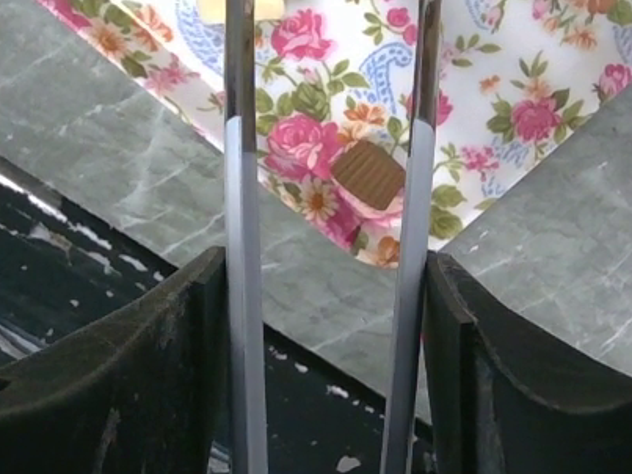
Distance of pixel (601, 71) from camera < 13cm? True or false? False
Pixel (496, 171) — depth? Depth: 23.7cm.
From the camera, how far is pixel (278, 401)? The camera is 31.0cm from pixel (278, 401).
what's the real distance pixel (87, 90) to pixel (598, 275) roughly 20.8cm
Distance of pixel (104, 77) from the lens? Close to 24.4cm.
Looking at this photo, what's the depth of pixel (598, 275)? Estimated at 26.7cm.
